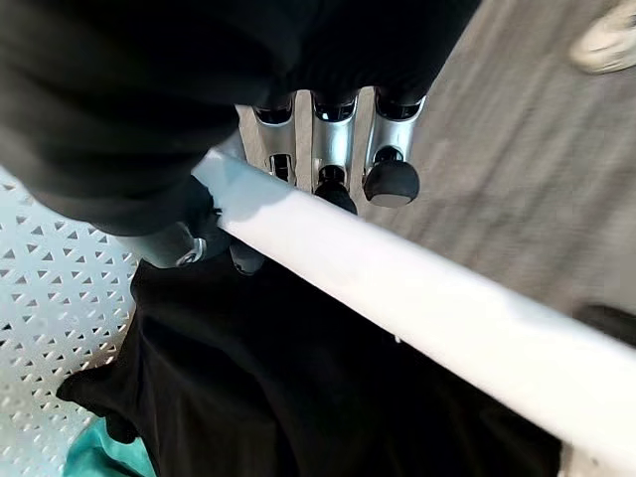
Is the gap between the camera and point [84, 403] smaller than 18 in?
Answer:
yep
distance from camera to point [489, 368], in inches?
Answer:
The camera is 3.3 in from point [489, 368].
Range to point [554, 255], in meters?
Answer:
Close to 0.629 m.
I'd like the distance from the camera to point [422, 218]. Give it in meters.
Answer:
Approximately 0.822 m.
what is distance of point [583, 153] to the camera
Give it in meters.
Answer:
Estimated at 0.612 m.
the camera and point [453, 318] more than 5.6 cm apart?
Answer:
yep
